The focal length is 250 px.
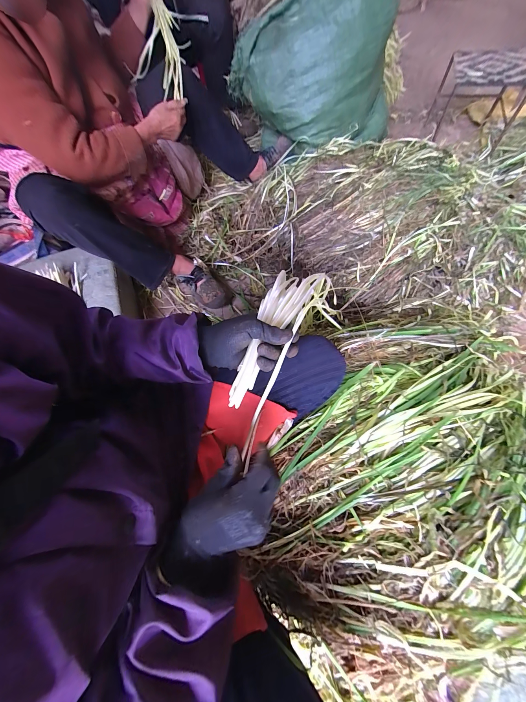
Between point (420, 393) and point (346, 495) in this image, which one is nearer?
point (346, 495)

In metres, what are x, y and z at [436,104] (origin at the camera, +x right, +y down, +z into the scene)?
(0.785, -1.112, 1.137)

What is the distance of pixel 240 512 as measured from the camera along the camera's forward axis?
0.253 m

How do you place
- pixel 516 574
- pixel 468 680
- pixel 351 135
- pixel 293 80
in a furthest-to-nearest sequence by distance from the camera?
pixel 351 135
pixel 293 80
pixel 468 680
pixel 516 574

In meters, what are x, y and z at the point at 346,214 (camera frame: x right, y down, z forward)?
(0.241, -0.391, 0.722)

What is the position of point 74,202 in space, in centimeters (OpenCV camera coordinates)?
(-41.4, -32.5, 55.2)

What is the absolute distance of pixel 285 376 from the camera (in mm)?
415

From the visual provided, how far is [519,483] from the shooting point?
38.2 centimetres

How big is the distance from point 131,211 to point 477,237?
3.507 feet

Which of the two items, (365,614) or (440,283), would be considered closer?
(365,614)

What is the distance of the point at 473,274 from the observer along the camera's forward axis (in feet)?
2.527

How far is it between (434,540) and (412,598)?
0.254ft

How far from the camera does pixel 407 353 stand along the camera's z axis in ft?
1.705

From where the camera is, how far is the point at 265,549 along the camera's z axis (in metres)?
0.389

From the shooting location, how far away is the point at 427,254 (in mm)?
725

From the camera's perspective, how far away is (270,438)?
43.8 centimetres

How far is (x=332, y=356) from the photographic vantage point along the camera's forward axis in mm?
430

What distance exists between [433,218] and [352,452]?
2.206 feet

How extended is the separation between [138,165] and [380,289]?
743 mm

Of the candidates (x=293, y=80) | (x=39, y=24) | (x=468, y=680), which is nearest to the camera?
(x=468, y=680)

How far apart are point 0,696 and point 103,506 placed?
0.339 feet

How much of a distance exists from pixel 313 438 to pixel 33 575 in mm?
373
